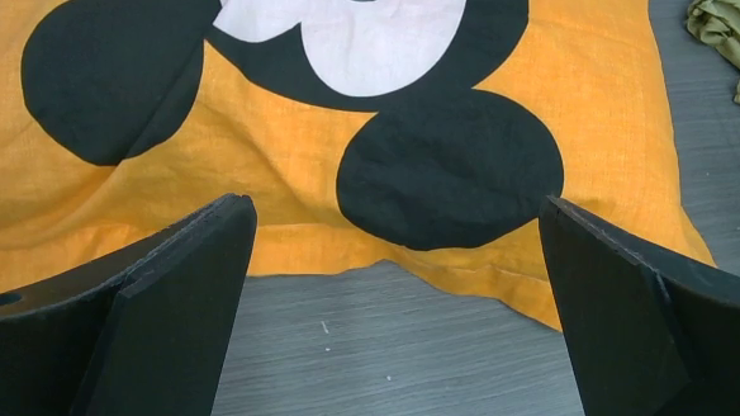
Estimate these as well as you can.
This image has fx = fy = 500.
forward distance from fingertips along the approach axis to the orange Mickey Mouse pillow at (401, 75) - 18.2 centimeters
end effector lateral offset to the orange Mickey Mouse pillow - 0.1 centimeters right
